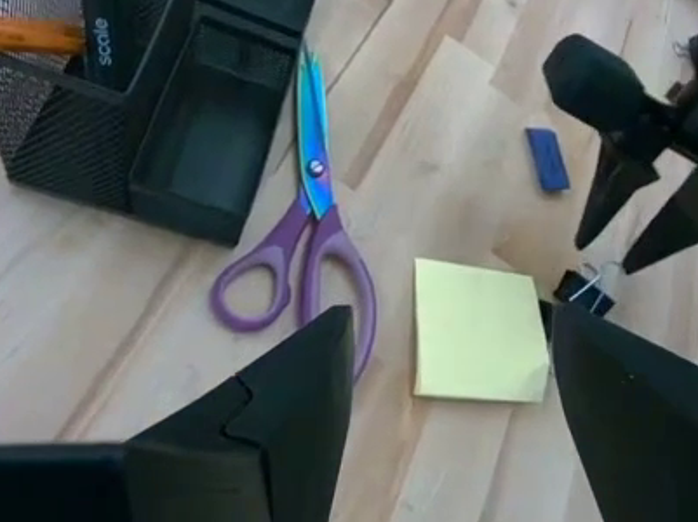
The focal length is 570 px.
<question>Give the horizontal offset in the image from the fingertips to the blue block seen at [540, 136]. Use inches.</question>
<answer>right by 3.3in</answer>
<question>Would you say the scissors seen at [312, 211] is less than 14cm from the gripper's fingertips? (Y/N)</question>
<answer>N</answer>
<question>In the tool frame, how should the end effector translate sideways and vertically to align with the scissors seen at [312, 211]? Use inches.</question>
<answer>left by 2.3in / down by 1.5in</answer>
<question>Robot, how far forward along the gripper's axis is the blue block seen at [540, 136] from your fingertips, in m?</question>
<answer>approx. 0.298m</answer>
